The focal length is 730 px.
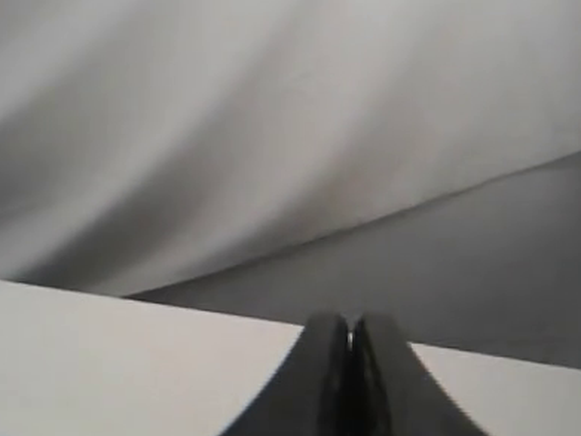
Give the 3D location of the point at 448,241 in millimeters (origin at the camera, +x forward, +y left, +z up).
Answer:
(1015, -221, -33)

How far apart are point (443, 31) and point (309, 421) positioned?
91.9 centimetres

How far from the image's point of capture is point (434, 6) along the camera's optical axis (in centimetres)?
93.3

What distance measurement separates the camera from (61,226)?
1210 mm

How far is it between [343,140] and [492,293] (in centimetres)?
29.9

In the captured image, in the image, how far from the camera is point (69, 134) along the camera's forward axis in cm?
117.5

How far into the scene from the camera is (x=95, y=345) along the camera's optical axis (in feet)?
2.532

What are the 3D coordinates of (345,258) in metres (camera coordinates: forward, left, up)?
(1.072, -0.081, -0.059)

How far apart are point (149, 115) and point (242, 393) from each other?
578 mm

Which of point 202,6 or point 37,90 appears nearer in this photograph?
point 202,6

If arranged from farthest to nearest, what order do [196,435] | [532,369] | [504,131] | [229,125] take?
[229,125] → [504,131] → [532,369] → [196,435]

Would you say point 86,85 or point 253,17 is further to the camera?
point 86,85

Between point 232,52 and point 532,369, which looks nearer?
point 532,369

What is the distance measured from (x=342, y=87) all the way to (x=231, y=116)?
17.7 centimetres

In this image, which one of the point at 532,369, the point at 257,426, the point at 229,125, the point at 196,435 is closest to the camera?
the point at 257,426

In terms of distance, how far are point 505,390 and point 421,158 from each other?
0.413 m

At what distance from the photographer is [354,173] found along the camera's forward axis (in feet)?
3.397

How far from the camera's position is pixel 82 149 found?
1.182 m

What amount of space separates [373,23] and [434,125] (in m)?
0.159

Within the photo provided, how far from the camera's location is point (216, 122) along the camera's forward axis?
108.5 cm

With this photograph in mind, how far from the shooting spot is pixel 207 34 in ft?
3.461

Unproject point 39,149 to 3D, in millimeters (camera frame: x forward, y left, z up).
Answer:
(1198, 398, 109)

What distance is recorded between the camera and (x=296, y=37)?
101.0 centimetres
